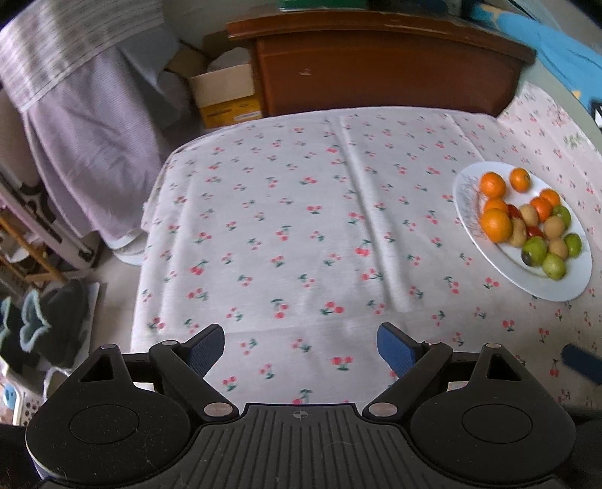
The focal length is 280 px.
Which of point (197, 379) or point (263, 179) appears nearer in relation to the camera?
point (197, 379)

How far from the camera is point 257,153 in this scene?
0.35 metres

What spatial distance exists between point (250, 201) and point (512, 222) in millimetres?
280

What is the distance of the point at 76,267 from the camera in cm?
63.9

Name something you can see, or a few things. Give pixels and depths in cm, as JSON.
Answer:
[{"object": "cardboard box", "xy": [226, 94], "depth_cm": 47.0}, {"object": "orange", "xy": [497, 225], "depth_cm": 21.5}]

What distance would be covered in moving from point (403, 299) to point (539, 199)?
22.1 cm

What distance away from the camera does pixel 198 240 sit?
0.905ft

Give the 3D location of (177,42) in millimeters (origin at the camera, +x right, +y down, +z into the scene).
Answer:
(-288, -504, 458)

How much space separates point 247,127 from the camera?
15.01 inches

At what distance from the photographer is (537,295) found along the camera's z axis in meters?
0.19

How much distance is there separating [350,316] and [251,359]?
0.09 m

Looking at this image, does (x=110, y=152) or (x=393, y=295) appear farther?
(x=110, y=152)

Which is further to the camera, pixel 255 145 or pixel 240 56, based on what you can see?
pixel 240 56

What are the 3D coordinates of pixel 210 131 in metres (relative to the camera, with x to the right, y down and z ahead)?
(-0.198, -0.279, 0.540)

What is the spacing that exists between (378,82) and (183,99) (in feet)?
1.22

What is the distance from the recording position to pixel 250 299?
0.23 meters

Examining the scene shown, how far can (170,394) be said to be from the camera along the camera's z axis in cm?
7.2

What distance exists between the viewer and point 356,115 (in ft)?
1.25
